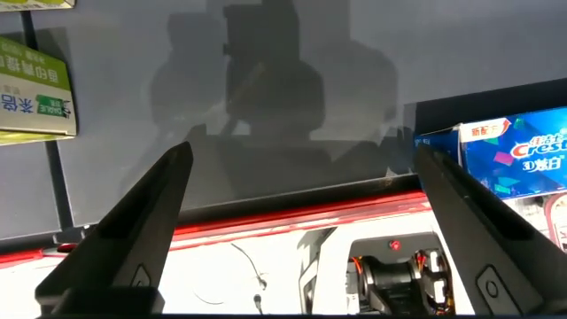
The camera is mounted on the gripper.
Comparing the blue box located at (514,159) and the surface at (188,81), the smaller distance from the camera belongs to the blue box located at (514,159).
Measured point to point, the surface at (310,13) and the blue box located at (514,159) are 0.114 metres apart.
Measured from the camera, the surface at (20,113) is 0.119 metres away.
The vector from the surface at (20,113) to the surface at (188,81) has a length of 0.071 metres.
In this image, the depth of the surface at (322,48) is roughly 0.149 metres.
